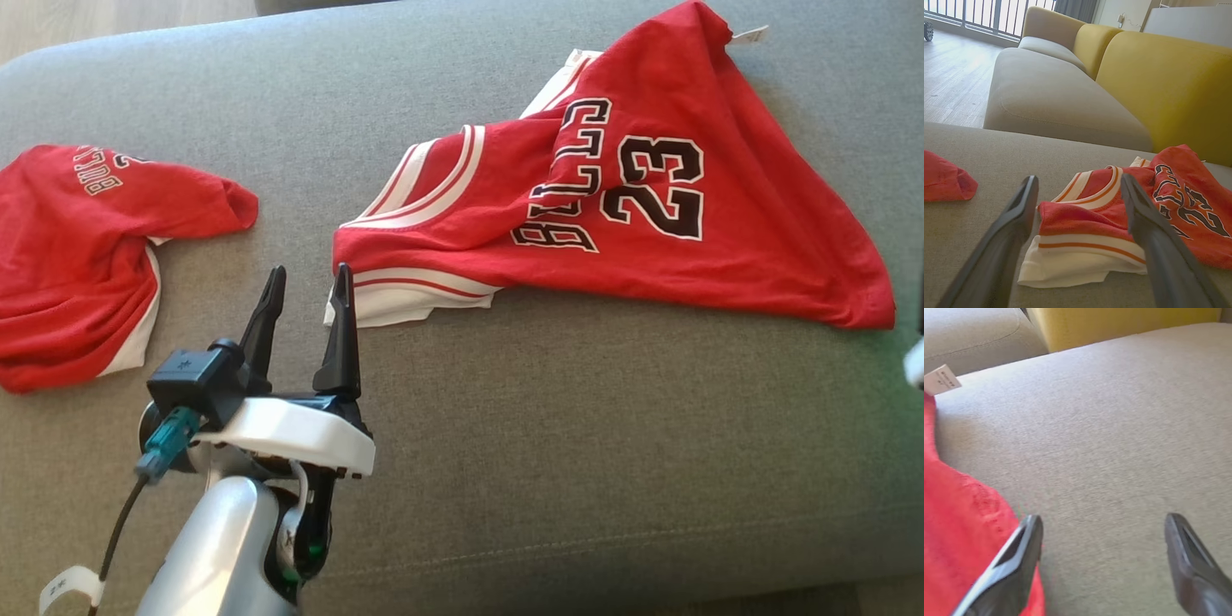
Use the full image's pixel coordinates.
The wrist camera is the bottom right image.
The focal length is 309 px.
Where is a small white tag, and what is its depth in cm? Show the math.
Position in the image: (937, 380)
Edges: (924, 391), (954, 374)
Span in pixels = √((954 − 924)² + (391 − 374)²) = 34 px
True span ≈ 3.0 cm
Depth = focal length × true span / span in pixels = 309 × 3.0 / 34 = 27.3 cm
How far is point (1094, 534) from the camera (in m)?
0.18
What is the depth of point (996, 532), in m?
0.17
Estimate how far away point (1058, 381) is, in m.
0.31
